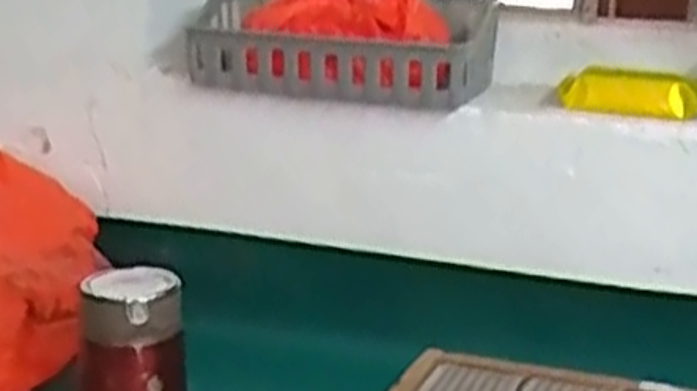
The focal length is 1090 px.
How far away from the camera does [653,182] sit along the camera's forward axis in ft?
2.80

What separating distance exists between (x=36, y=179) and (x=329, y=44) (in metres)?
0.29

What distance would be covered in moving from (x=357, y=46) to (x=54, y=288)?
1.004 feet

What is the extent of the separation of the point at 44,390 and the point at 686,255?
20.91 inches

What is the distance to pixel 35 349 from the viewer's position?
84.3cm

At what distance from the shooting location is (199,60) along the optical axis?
96.4 cm

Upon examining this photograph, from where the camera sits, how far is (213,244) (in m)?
0.97

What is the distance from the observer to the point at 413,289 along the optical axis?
0.92 metres

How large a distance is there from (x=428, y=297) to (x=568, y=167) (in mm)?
162

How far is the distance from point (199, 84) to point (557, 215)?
1.091 ft

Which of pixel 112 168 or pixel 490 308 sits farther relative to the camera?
pixel 112 168

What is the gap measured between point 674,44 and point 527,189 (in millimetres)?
197

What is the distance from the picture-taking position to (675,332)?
889 millimetres

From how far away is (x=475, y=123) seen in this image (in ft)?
2.90

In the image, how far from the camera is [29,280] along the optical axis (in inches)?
32.15

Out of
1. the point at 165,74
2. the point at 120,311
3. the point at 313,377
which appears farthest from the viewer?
the point at 165,74

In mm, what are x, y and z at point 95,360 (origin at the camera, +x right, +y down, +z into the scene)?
(-150, 98, 648)

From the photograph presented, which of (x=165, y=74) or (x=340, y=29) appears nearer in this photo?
(x=340, y=29)

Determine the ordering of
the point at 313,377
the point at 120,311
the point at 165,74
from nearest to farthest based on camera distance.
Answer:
the point at 120,311 < the point at 313,377 < the point at 165,74

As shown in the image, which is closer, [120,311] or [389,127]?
[120,311]

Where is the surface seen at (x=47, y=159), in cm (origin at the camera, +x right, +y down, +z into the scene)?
(-31.4, -3.8, 115.0)

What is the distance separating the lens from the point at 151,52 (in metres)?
1.03

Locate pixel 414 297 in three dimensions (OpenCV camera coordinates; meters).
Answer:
(0.056, 0.087, 0.923)
